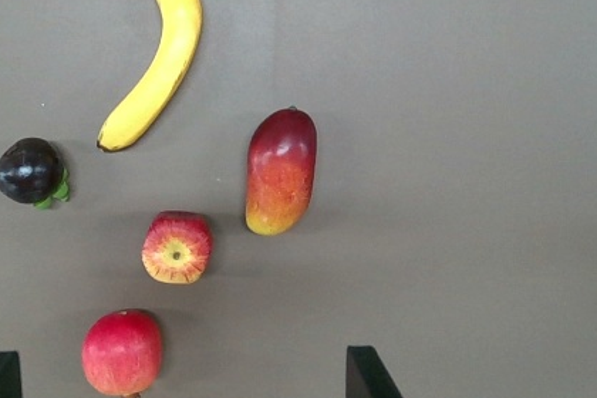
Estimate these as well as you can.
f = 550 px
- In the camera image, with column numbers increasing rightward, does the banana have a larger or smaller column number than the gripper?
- Smaller.
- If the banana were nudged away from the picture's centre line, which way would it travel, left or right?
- Left.
